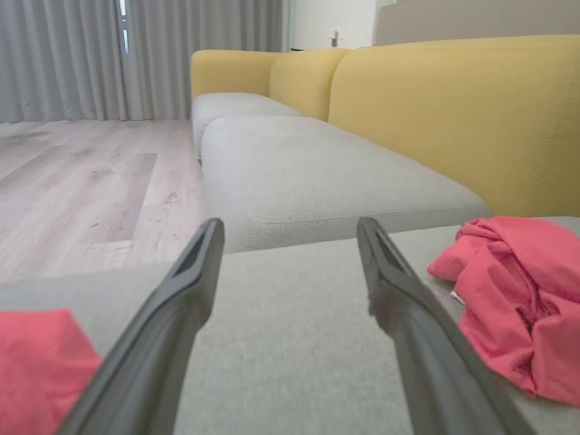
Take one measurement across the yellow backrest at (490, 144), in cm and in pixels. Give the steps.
Physical size ≈ 40.1 cm
Edges: (487, 203), (496, 38)
Size in the image = √((496 - 487)² + (203 - 38)²) = 165 px
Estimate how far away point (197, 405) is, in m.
0.21
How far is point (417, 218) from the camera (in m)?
0.65
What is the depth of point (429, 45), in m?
1.04
